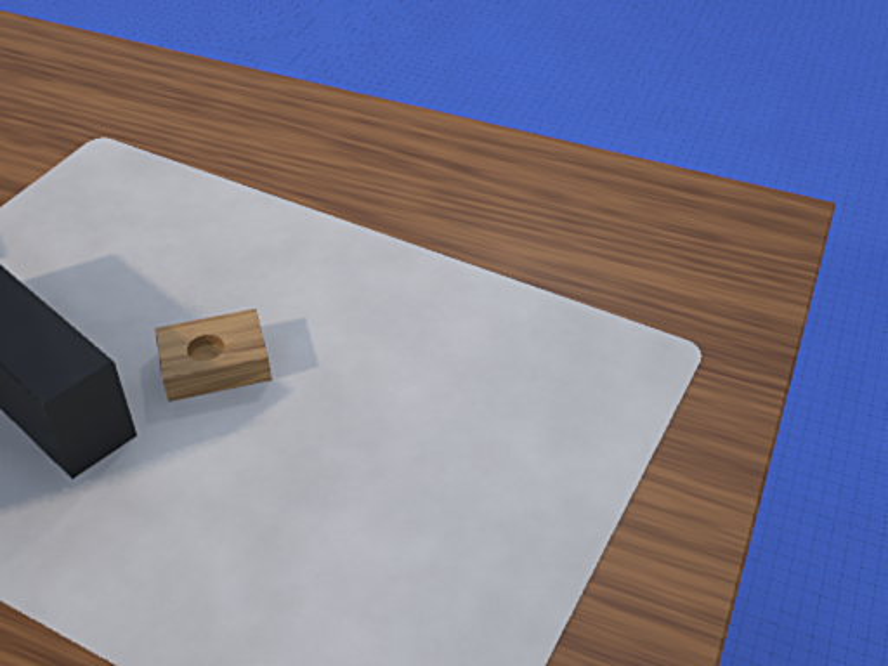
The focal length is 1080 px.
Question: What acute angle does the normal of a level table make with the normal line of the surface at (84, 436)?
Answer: approx. 90 degrees

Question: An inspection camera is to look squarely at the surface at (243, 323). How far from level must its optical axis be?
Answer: approx. 90 degrees

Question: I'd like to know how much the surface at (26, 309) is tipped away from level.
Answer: approx. 0 degrees

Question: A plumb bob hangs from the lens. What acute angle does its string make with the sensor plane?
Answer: approx. 45 degrees

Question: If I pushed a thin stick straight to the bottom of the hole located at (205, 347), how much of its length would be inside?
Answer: approx. 0.8 cm

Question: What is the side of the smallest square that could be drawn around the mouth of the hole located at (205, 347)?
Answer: approx. 2.2 cm

